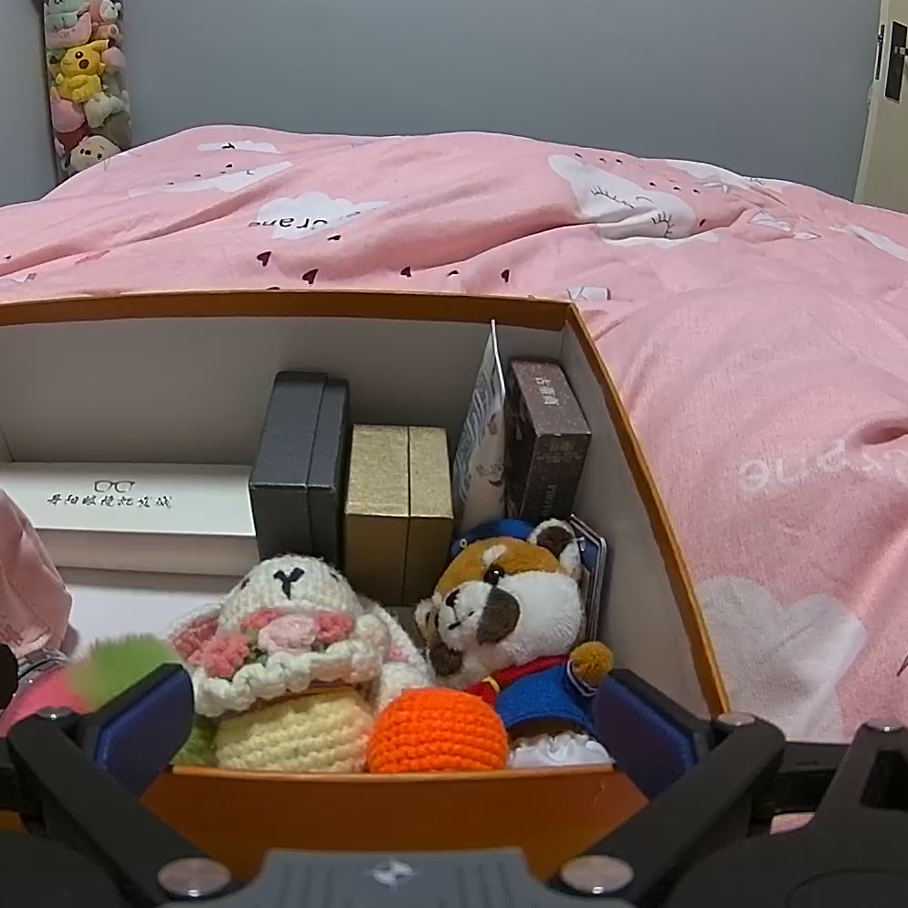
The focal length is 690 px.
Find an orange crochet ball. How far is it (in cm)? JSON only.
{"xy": [436, 733], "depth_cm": 18.5}
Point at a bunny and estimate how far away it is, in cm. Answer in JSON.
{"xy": [300, 642], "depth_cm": 19.9}
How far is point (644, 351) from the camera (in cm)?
34.4
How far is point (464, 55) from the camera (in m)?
1.68
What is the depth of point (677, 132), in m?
1.71
